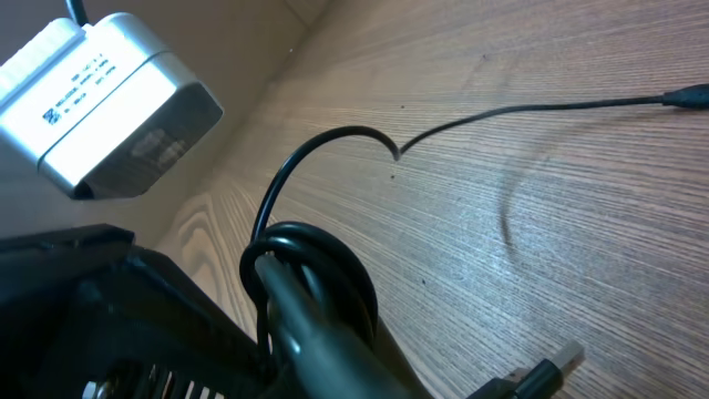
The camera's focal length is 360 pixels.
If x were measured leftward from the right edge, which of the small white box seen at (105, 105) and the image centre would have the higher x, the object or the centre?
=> the object
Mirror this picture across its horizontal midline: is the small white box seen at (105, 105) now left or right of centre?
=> left
